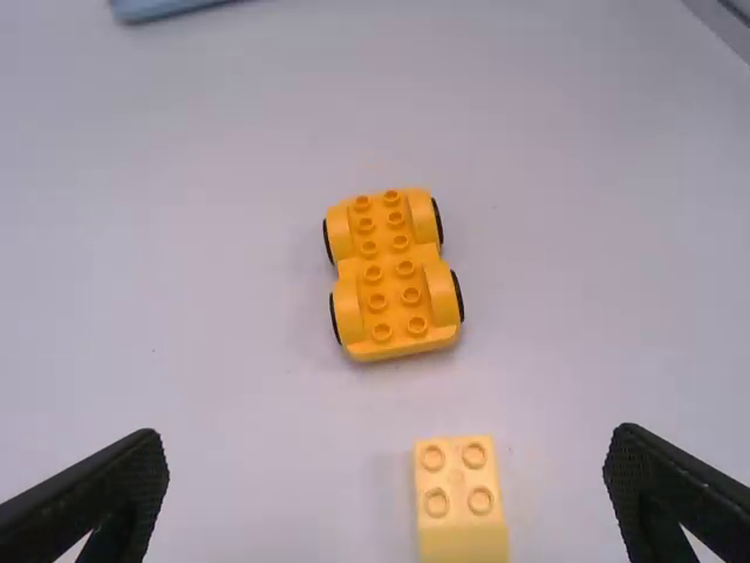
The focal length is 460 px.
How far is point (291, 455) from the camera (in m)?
0.210
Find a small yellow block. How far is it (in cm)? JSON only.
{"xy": [462, 503], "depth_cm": 17.3}
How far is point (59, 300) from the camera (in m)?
0.274
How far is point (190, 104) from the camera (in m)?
0.361
